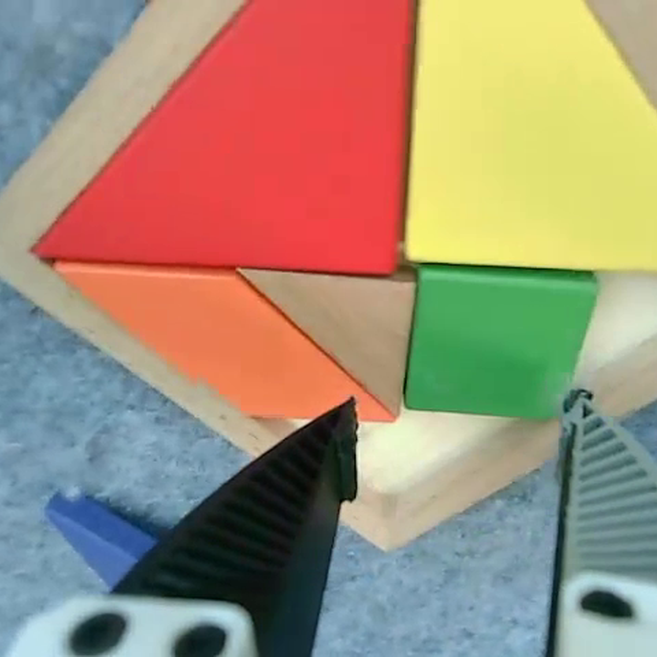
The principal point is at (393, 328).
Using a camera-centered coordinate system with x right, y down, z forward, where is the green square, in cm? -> [2.1, 0.1, 12.5]
